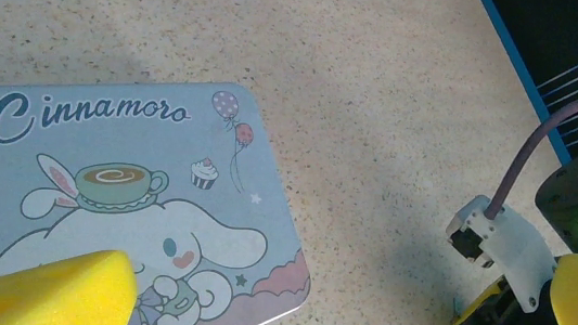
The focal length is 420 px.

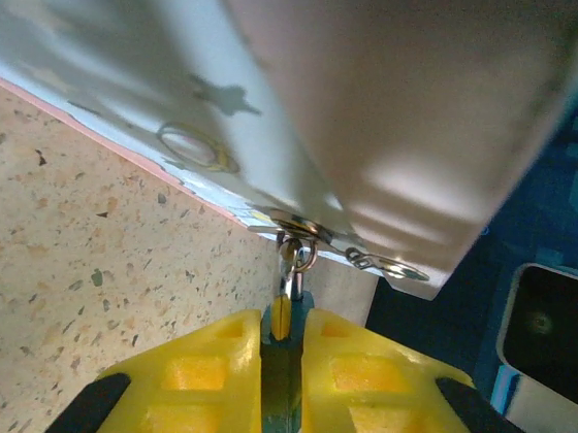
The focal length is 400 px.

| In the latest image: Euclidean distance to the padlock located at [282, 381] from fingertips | 12 millimetres. |
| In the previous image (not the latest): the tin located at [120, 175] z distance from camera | 187 millimetres. |
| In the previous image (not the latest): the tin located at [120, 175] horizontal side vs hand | Left. |
